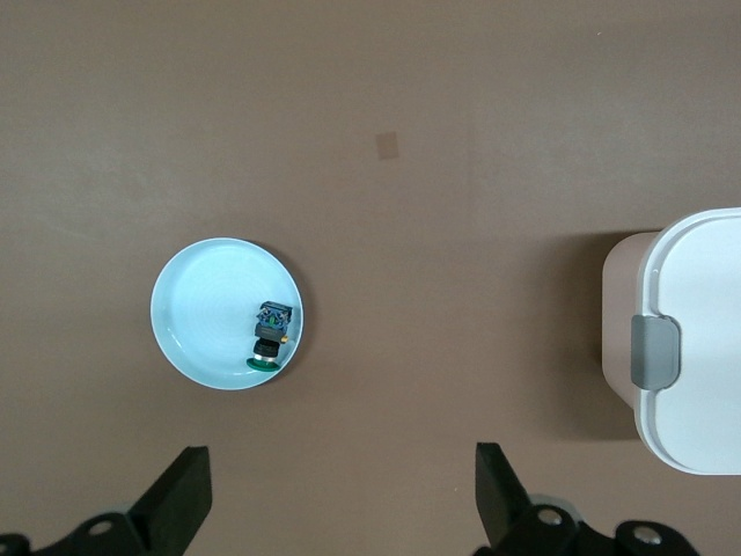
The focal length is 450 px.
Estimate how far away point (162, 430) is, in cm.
57.4
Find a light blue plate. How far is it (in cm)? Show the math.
Position in the image: (212, 289)
Opposite edges: (151, 314), (302, 314)
Span in pixels = 302 - 151 = 151 px
True span ≈ 18.3 cm
Depth = focal length × true span / span in pixels = 450 × 18.3 / 151 = 54.5 cm
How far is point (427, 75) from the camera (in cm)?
50.6
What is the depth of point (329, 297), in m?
0.543
